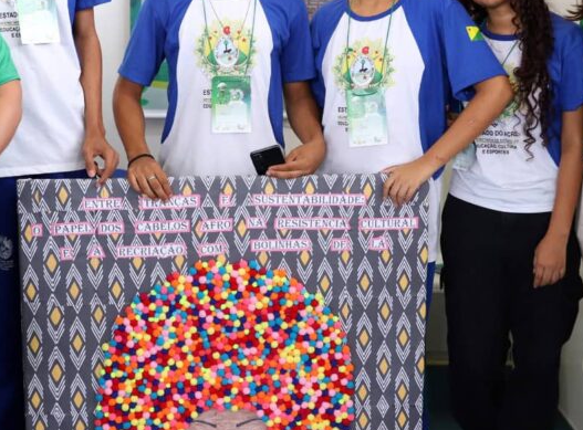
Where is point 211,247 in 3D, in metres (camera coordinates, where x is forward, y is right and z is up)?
(2.32, -0.20, -0.08)

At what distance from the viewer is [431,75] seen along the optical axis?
7.86ft

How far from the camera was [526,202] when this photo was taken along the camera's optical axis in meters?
2.38

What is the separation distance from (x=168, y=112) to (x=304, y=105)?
37 cm

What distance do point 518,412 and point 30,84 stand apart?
61.0 inches

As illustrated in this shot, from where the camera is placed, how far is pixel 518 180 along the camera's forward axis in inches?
93.9

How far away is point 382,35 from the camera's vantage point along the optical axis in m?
2.38

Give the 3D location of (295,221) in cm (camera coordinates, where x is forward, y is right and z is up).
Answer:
(233, 1, -2)

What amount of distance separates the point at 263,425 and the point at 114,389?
39 cm

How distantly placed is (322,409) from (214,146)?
28.9 inches

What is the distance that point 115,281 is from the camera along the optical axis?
2.31 m

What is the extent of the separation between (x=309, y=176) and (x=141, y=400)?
709mm

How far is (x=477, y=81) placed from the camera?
2.33 m

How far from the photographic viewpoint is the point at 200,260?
2322mm

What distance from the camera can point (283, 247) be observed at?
92.1 inches

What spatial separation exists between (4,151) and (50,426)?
0.71 metres

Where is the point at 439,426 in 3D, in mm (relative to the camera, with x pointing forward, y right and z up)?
(3164, 489, -696)

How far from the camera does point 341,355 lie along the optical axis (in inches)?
95.2
